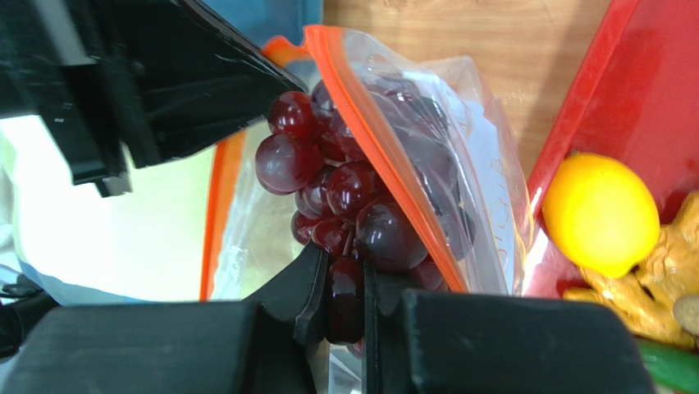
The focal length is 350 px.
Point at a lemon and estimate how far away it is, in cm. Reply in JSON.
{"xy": [598, 208], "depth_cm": 23.4}
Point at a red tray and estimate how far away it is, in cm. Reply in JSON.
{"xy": [627, 119], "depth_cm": 27.8}
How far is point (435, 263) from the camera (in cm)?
10.4
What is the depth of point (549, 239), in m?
0.299
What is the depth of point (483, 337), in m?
0.032
